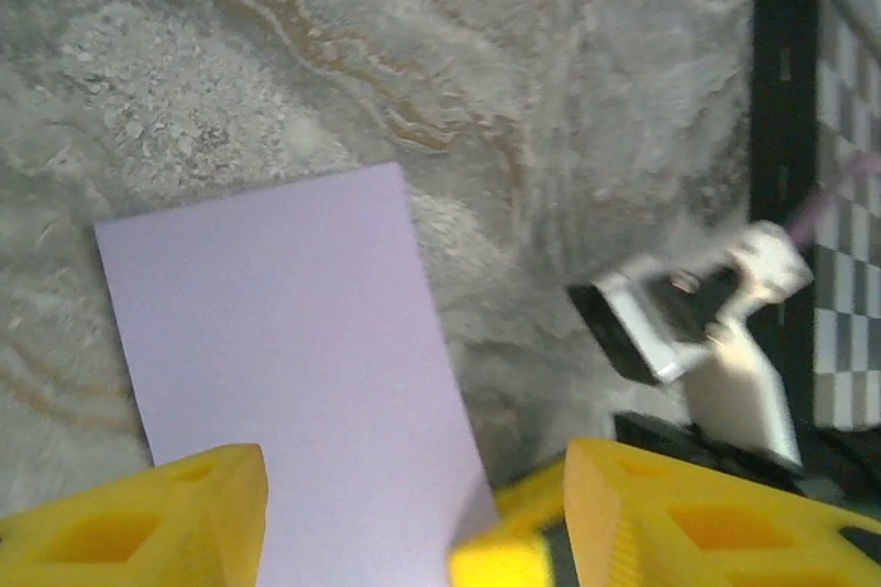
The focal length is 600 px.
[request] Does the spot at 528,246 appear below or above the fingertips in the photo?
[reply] above
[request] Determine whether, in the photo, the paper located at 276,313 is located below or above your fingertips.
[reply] above
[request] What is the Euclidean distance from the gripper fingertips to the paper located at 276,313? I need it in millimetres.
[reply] 86
